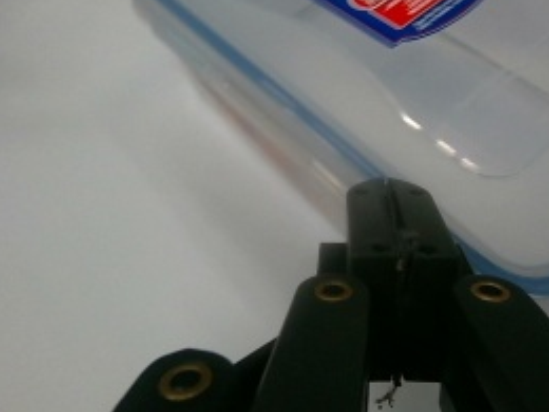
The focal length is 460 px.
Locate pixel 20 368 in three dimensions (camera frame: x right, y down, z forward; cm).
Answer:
(-8.9, 5.8, 17.8)

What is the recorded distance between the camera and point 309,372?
5.6 centimetres

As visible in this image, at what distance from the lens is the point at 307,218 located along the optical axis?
0.610ft

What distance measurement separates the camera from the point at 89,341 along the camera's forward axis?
7.00 inches

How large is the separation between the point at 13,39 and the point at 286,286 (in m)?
0.228

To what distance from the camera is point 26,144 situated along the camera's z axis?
0.779 ft

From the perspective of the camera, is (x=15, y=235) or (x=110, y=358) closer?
(x=110, y=358)

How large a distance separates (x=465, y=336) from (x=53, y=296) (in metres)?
0.169

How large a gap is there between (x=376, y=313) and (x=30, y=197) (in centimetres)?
18.9

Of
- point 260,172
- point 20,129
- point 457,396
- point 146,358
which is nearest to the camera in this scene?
point 457,396

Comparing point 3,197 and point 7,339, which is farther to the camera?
point 3,197

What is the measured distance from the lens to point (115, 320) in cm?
18.0

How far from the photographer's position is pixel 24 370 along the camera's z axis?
17.7cm

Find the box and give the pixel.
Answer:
(482,81)

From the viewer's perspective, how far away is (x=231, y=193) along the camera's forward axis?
200 mm

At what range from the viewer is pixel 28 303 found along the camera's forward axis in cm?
19.1

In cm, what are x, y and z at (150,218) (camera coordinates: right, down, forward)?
(-5.0, 0.5, 20.1)

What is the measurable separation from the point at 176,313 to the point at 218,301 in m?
0.016
